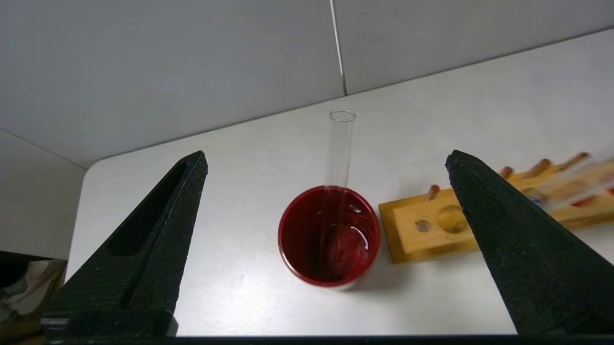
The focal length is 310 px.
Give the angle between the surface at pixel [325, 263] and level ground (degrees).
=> About 13°
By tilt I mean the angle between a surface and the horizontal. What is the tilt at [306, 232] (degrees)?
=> About 82°
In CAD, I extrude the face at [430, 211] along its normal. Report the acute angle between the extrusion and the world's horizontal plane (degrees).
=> About 85°
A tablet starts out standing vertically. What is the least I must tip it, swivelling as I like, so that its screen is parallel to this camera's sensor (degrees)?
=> About 63°
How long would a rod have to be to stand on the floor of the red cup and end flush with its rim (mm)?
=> About 87 mm
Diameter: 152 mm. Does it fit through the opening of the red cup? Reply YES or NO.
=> NO
